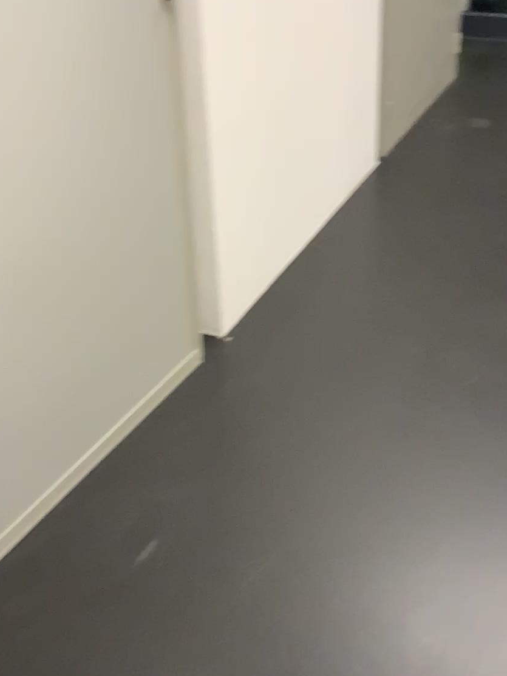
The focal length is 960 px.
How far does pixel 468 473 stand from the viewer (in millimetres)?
2136

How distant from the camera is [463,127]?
3.90 meters

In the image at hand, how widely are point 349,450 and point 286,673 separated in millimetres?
627

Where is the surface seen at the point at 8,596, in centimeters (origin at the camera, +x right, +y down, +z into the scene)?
(-47, 50, 187)

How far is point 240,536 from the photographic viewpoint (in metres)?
1.99

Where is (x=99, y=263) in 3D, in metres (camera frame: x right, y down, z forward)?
(-0.33, -0.16, 2.06)

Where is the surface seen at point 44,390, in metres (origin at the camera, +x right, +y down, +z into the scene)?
(-0.44, 0.11, 2.00)

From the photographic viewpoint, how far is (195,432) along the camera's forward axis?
7.50 ft

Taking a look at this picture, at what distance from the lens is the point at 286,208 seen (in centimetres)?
302

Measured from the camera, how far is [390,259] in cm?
297

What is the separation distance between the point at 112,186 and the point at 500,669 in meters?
1.20

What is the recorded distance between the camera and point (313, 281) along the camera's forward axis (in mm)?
2877

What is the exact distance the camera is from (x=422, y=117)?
4.03 metres

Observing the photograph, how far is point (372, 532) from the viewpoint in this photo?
6.54 ft
